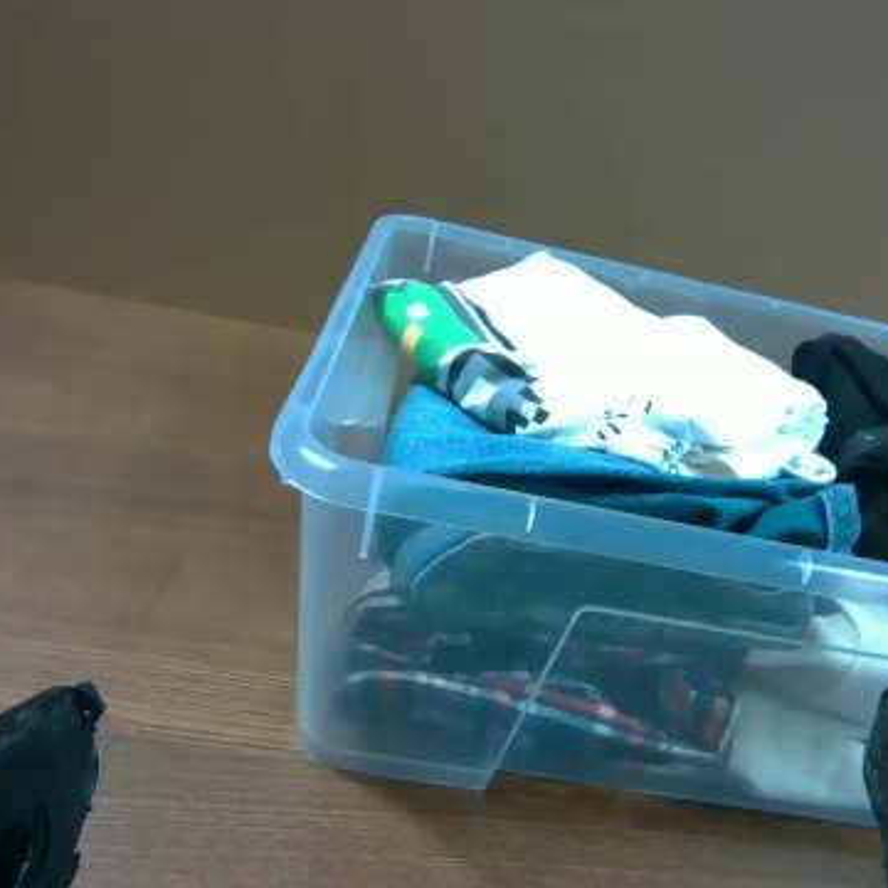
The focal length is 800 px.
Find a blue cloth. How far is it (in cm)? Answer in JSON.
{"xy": [785, 509], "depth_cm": 23.4}
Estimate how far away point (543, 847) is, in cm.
28.0
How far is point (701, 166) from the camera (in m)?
0.560
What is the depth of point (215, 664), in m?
0.317
